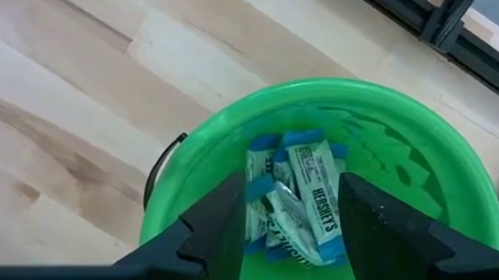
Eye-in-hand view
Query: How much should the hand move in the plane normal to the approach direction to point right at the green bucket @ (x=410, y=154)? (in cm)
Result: right 6.7, down 2.5
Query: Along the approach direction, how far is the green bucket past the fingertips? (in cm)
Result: 8.4
